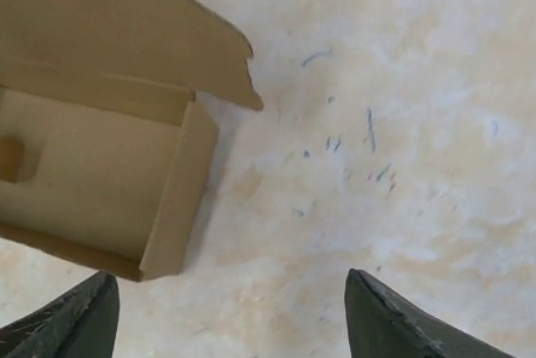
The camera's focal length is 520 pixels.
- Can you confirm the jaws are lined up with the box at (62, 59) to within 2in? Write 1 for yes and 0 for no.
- 0
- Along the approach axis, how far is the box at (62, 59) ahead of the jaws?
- 6in.
